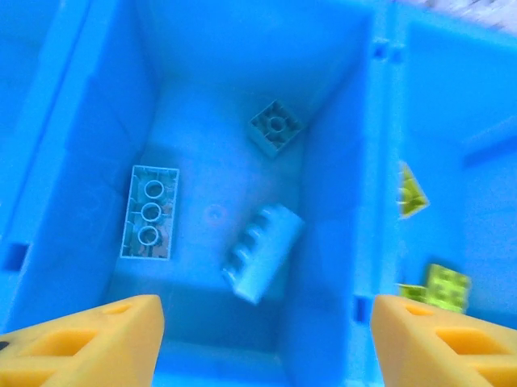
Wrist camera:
Question: Sideways distance, fingertips to the light blue lego?
Answer: Around 0.2 centimetres left.

Question: How much approach distance remains between the fingertips and the light blue lego?
Answer: Approx. 10.6 centimetres.

